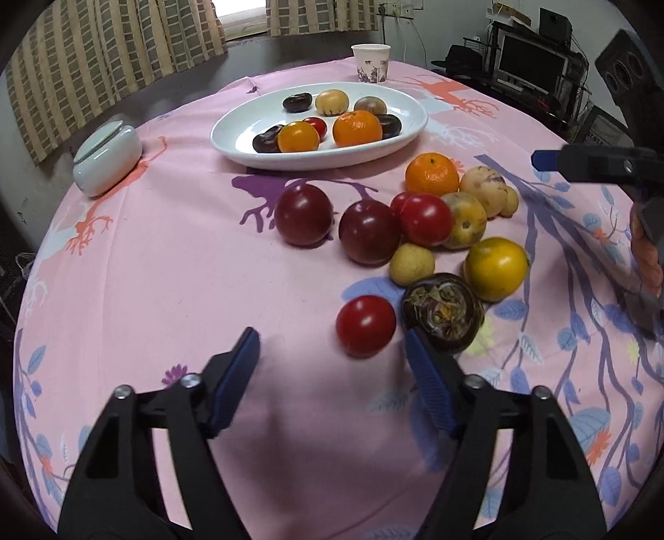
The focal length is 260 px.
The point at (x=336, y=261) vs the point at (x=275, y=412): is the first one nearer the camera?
no
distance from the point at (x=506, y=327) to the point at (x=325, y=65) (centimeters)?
66.2
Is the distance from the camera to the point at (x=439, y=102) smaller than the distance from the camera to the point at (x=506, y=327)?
no
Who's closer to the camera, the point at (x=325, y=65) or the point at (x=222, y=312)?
point at (x=222, y=312)
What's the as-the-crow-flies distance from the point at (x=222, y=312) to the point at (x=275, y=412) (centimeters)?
7.0
